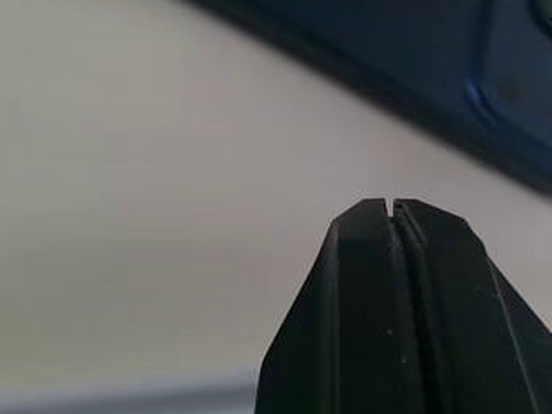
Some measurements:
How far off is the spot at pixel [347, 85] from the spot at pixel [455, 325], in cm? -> 7.9 cm
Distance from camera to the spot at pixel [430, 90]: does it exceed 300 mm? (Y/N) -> N
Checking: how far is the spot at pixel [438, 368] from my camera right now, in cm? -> 6.1 cm
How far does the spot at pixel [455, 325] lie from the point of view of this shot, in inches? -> 2.6 in
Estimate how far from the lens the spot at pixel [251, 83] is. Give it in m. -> 0.124 m
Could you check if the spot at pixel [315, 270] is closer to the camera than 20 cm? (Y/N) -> Y
